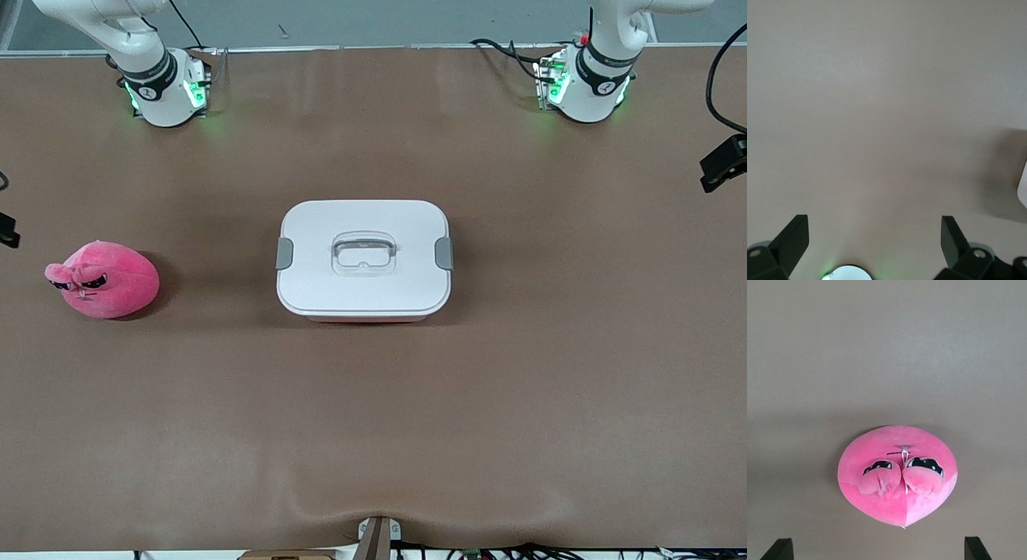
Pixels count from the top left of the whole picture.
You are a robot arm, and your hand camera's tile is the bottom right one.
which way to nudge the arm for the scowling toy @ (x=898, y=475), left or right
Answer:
right
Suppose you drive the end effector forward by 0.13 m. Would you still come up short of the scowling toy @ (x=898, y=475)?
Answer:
yep
